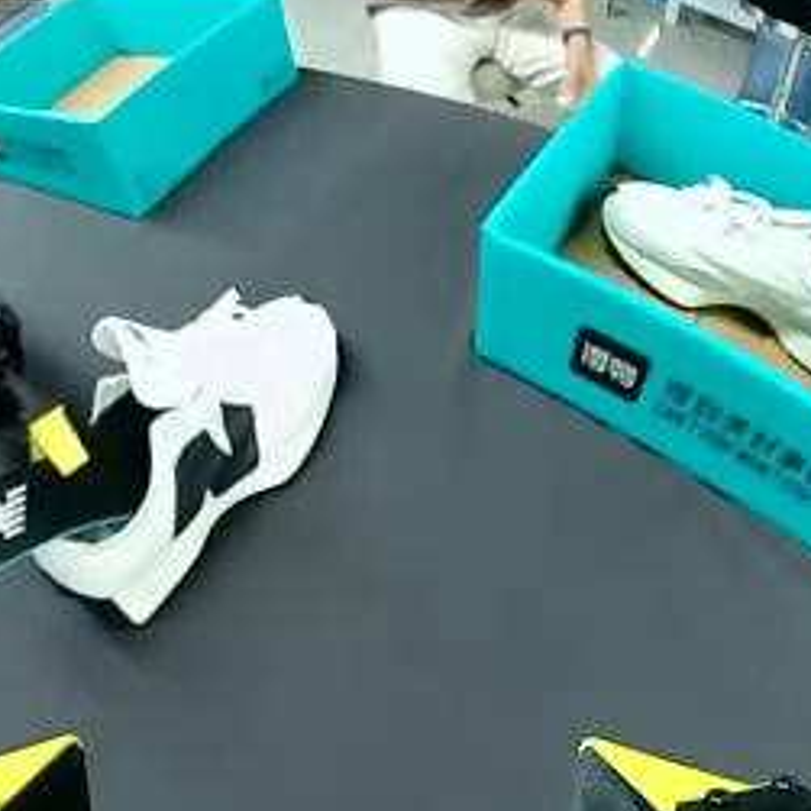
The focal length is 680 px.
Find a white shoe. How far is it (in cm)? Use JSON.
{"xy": [237, 386], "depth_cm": 47.4}
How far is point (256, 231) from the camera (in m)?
0.633
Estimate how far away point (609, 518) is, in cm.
46.8
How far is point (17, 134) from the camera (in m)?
0.634
